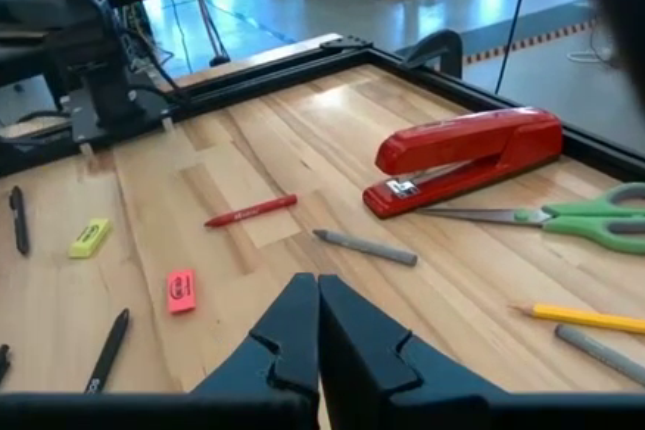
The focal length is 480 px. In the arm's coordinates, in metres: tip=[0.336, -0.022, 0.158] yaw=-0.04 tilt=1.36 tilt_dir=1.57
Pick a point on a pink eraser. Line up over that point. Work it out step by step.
Pink eraser: at (180, 292)
Where the gripper would land: below the picture
Offset right in the picture ≈ -0.112 m
Offset up in the picture ≈ 0.189 m
Picture right, in the arm's axes = (cos(yaw), sin(yaw)) = (cos(-0.04), sin(-0.04)) = (0.999, -0.040)
Picture up, in the arm's axes = (-sin(yaw), cos(yaw)) = (0.040, 0.999)
Move = offset right × picture right + offset up × picture up = -0.112 × (0.999, -0.040) + 0.189 × (0.040, 0.999) = (-0.104, 0.193) m
Target = tip + move = (0.336, -0.022) + (-0.104, 0.193) = (0.232, 0.171) m
Distance to move = √((-0.104)² + 0.193²) = 0.219 m
Lined up before moving (within 0.02 m)? 0.219 ≥ 0.02, so no
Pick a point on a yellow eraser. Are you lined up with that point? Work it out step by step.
Yellow eraser: at (90, 237)
Where the gripper would land: below the picture
Offset right in the picture ≈ -0.212 m
Offset up in the picture ≈ 0.275 m
Picture right, in the arm's axes = (cos(yaw), sin(yaw)) = (cos(-0.04), sin(-0.04)) = (0.999, -0.040)
Picture up, in the arm's axes = (-sin(yaw), cos(yaw)) = (0.040, 0.999)
Move = offset right × picture right + offset up × picture up = -0.212 × (0.999, -0.040) + 0.275 × (0.040, 0.999) = (-0.201, 0.283) m
Target = tip + move = (0.336, -0.022) + (-0.201, 0.283) = (0.135, 0.261) m
Distance to move = √((-0.201)² + 0.283²) = 0.347 m
Lined up (within 0.02 m)? 0.347 ≥ 0.02, so no
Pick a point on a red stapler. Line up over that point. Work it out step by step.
Red stapler: at (471, 156)
Where the gripper would land: below the picture
Offset right in the picture ≈ 0.133 m
Offset up in the picture ≈ 0.279 m
Picture right, in the arm's axes = (cos(yaw), sin(yaw)) = (cos(-0.04), sin(-0.04)) = (0.999, -0.040)
Picture up, in the arm's axes = (-sin(yaw), cos(yaw)) = (0.040, 0.999)
Move = offset right × picture right + offset up × picture up = 0.133 × (0.999, -0.040) + 0.279 × (0.040, 0.999) = (0.144, 0.273) m
Target = tip + move = (0.336, -0.022) + (0.144, 0.273) = (0.480, 0.251) m
Distance to move = √(0.144² + 0.273²) = 0.309 m
Lined up before moving (within 0.02 m)? 0.309 ≥ 0.02, so no
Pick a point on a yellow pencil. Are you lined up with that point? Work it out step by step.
Yellow pencil: at (625, 327)
Where the gripper would land: below the picture
Offset right in the picture ≈ 0.170 m
Offset up in the picture ≈ 0.116 m
Picture right, in the arm's axes = (cos(yaw), sin(yaw)) = (cos(-0.04), sin(-0.04)) = (0.999, -0.040)
Picture up, in the arm's axes = (-sin(yaw), cos(yaw)) = (0.040, 0.999)
Move = offset right × picture right + offset up × picture up = 0.170 × (0.999, -0.040) + 0.116 × (0.040, 0.999) = (0.174, 0.109) m
Target = tip + move = (0.336, -0.022) + (0.174, 0.109) = (0.510, 0.087) m
Distance to move = √(0.174² + 0.109²) = 0.205 m
Lined up (within 0.02 m)? 0.205 ≥ 0.02, so no
